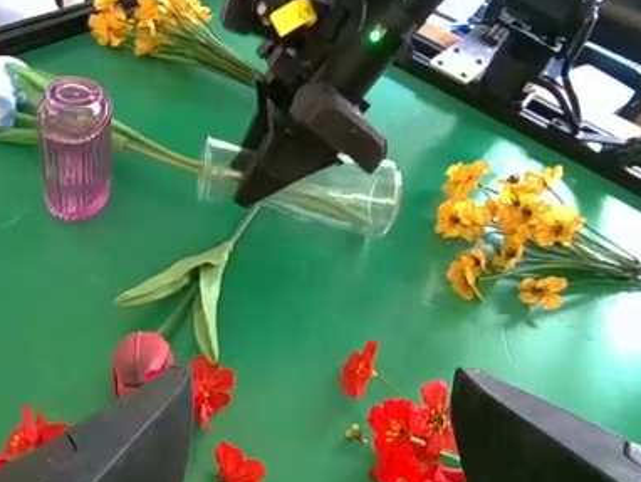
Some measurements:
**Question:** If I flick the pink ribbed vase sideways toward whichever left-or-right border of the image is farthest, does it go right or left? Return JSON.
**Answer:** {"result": "right"}

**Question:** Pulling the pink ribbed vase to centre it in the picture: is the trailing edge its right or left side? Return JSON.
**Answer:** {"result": "left"}

